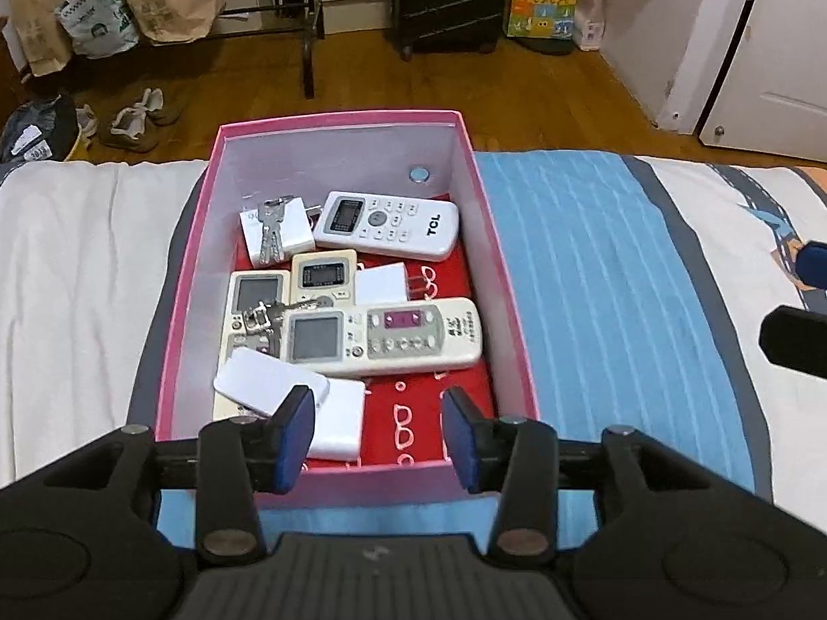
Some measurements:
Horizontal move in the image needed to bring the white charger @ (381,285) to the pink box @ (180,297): left.
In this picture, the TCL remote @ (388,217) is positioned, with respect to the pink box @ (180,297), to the right.
